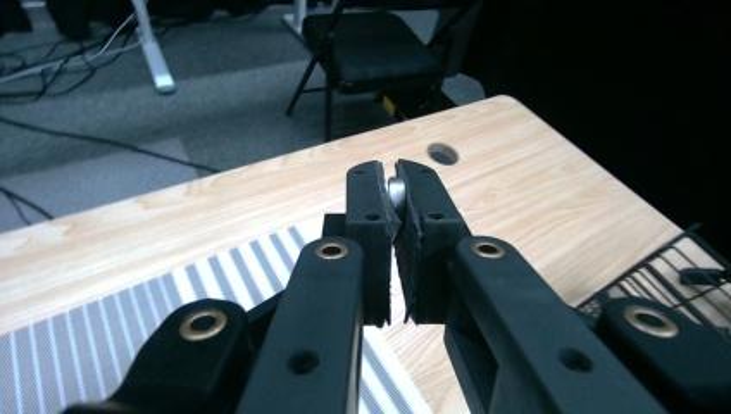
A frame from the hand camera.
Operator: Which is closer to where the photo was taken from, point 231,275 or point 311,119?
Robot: Point 231,275
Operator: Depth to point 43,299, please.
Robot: About 34.0 centimetres
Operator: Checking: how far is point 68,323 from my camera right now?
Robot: About 33.0 centimetres
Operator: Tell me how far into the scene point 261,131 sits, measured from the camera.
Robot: About 155.3 centimetres
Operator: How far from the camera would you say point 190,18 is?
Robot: About 206.0 centimetres
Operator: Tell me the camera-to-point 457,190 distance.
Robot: About 52.9 centimetres
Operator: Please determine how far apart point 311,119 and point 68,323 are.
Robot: About 141.6 centimetres
